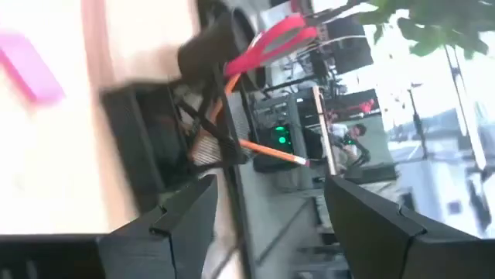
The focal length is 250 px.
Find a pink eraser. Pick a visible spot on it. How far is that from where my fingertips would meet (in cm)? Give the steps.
Where the fingertips would meet: at (273, 184), depth ≈ 10.9 cm
Pink eraser: at (28, 70), depth ≈ 17.3 cm
Ahead = object depth - fingertip depth = 17.3 - 10.9 = 6.4 cm
Right of the fingertips ≈ -16.6 cm
Down from the fingertips ≈ -6.8 cm
Total distance = sqrt(ahead^2 + right^2 + down^2) = sqrt(6.4^2 + (-16.6)^2 + (-6.8)^2) = 19.0 cm
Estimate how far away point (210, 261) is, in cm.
32.6
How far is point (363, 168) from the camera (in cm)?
345.8
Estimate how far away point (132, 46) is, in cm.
27.8
